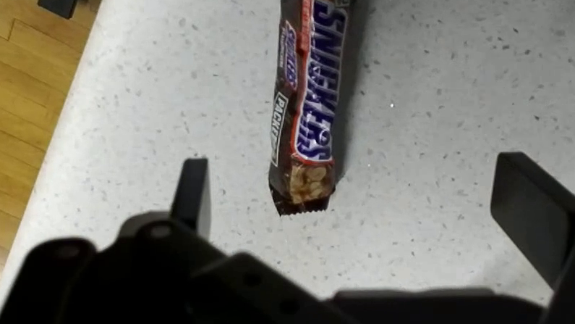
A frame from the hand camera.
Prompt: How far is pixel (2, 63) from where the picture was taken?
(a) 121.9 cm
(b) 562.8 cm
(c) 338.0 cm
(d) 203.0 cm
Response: a

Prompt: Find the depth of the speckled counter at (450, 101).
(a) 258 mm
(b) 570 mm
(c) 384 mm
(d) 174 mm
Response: a

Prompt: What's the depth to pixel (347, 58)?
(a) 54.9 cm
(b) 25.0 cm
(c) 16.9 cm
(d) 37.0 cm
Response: b

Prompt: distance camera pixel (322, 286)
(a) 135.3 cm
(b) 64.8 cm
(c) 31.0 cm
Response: c

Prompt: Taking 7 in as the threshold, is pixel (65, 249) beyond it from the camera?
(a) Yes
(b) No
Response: b

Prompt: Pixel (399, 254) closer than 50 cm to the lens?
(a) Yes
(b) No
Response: a

